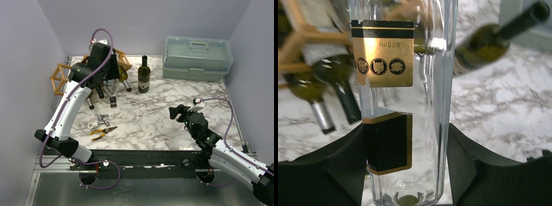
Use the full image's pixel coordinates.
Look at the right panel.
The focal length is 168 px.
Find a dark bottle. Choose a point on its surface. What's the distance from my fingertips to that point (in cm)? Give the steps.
Where the fingertips would meet: pixel (408, 126), depth: about 14.9 cm
Dark bottle: pixel (483, 43), depth: about 28.8 cm
Forward = object depth - fingertip depth = 28.8 - 14.9 = 13.9 cm
Right of the fingertips: about 12.3 cm
Down from the fingertips: about -12.6 cm
Straight-line distance = sqrt(forward^2 + right^2 + down^2) = sqrt(13.9^2 + 12.3^2 + (-12.6)^2) = 22.4 cm
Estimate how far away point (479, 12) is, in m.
0.506
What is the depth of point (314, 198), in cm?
6.6
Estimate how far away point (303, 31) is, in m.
0.212
